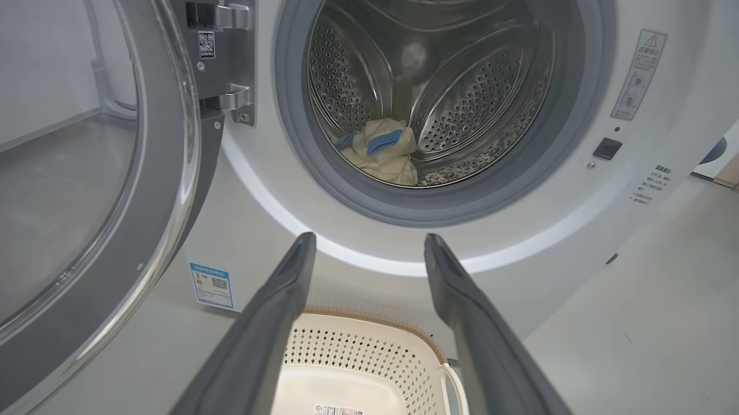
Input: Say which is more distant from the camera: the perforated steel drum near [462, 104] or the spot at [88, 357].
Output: The perforated steel drum near [462, 104] sits farther back.
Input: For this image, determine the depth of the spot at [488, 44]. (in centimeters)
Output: About 52.2 centimeters from the camera.
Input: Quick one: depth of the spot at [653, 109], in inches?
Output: Estimated at 10.0 inches.
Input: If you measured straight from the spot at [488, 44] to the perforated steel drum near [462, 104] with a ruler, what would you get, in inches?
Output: ~4.6 inches
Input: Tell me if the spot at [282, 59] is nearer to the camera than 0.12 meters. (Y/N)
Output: N
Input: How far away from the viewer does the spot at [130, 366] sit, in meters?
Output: I'd say 0.436 meters.
